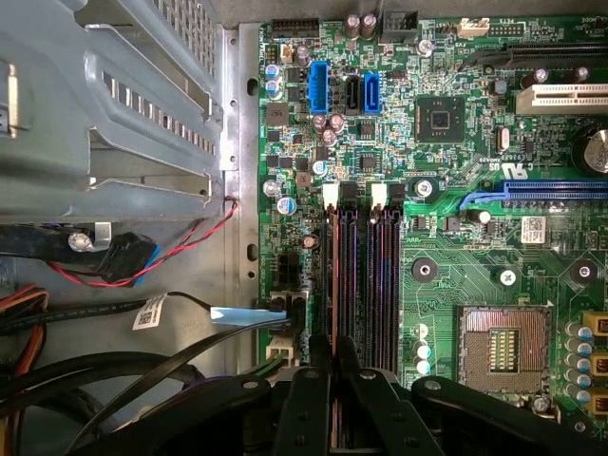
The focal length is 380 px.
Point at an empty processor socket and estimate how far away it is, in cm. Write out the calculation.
Location: (503, 343)
Edges: (460, 349), (548, 350)
Apparent size = √((548 − 460)² + (350 − 349)²) = 88 px
True size ≈ 4.2 cm
Depth = focal length × true size ÷ apparent size = 380 × 4.2 ÷ 88 = 18.1 cm
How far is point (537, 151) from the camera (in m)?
0.177
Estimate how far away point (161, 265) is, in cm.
20.0
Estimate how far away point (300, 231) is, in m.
0.183
